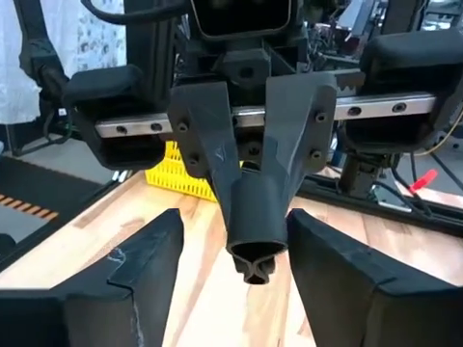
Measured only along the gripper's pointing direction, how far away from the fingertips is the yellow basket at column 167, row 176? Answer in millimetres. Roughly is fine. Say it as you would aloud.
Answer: Three hundred fifty-seven millimetres.
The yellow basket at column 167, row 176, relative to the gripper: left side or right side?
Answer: Left.
